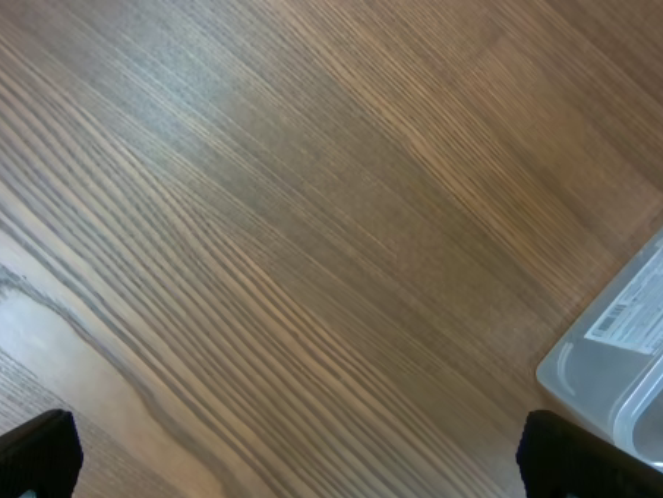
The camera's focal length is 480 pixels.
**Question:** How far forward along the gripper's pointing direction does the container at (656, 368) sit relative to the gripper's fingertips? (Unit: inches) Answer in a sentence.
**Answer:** The approach depth from the fingertips to the container at (656, 368) is about 4.4 inches.

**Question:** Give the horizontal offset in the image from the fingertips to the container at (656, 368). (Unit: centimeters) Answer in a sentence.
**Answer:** Measured left/right from the fingertips, the container at (656, 368) sits 17.1 centimeters right.

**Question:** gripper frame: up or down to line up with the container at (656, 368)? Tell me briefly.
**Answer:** Go down.

